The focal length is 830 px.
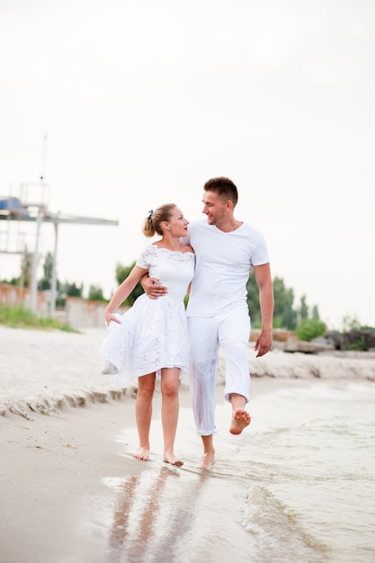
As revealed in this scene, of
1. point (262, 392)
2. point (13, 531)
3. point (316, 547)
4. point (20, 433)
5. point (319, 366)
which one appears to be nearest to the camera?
point (13, 531)

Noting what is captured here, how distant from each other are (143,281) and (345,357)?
18819 mm

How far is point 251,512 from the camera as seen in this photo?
3.88m

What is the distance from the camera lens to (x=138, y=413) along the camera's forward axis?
541cm

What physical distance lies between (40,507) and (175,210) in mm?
2558

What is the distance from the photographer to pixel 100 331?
28.6 metres

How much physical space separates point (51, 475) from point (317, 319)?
91.9ft

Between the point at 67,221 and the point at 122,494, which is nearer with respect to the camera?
the point at 122,494

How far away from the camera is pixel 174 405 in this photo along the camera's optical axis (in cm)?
525

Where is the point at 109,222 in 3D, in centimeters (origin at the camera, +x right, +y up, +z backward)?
(-314, 237, -3325)

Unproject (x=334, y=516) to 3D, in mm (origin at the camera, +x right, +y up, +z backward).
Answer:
(723, -1154, -4059)

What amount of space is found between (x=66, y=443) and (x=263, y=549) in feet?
6.11

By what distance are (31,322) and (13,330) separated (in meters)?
3.65

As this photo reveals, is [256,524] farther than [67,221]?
No

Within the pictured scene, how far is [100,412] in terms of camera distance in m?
7.12

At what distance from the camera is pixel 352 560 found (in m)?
3.28

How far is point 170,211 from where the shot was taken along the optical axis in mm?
5340

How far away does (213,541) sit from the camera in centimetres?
324

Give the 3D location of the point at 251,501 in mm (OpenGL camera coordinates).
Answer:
(320, -1101, -4145)

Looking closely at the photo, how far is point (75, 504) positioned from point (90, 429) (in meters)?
2.48

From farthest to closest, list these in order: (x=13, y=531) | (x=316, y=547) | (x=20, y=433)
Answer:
1. (x=20, y=433)
2. (x=316, y=547)
3. (x=13, y=531)

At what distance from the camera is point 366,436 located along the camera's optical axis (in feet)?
25.8

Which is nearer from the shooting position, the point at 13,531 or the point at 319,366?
the point at 13,531
